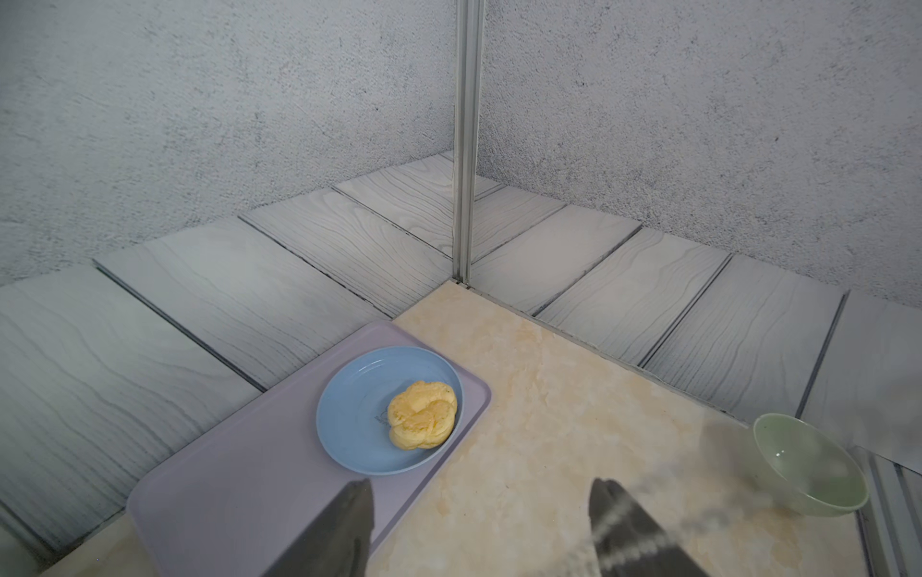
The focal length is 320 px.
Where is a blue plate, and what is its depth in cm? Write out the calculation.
Location: (353, 427)
Opposite edges: (371, 351), (408, 469)
Span in the image = sqrt((408 - 371)^2 + (469 - 351)^2) = 124 px
Actual span ≈ 17.7 cm
Distance from the camera = focal length * actual span / span in the image = 320 * 17.7 / 124 = 45.7 cm
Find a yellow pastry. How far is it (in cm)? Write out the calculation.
Location: (424, 407)
Opposite edges: (388, 417), (455, 412)
Span in the image = sqrt((455 - 388)^2 + (417 - 412)^2) = 67 px
Actual span ≈ 8.6 cm
Distance from the camera = focal length * actual span / span in the image = 320 * 8.6 / 67 = 41.1 cm
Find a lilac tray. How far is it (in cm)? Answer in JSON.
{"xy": [225, 503], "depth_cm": 35.7}
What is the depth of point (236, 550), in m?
0.33
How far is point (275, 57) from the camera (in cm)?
56.8
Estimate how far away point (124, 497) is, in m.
0.35
